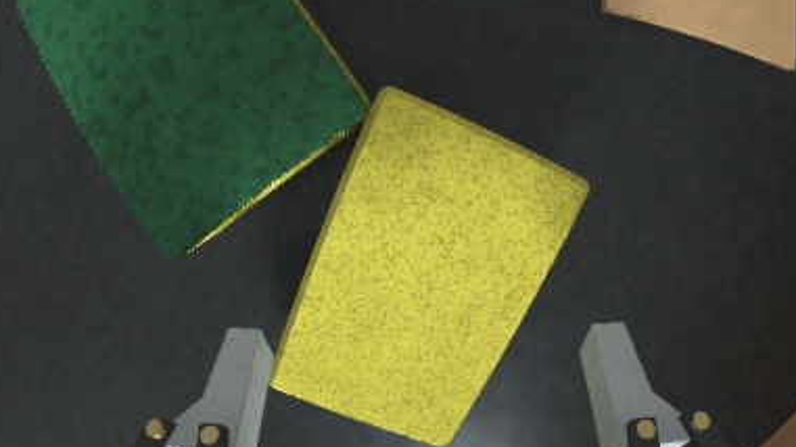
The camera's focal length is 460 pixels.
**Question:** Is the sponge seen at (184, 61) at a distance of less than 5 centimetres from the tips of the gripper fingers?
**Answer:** No.

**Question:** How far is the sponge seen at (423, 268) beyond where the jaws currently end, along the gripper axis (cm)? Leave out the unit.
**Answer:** 1.7

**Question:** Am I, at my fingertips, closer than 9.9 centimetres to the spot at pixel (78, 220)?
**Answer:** No.

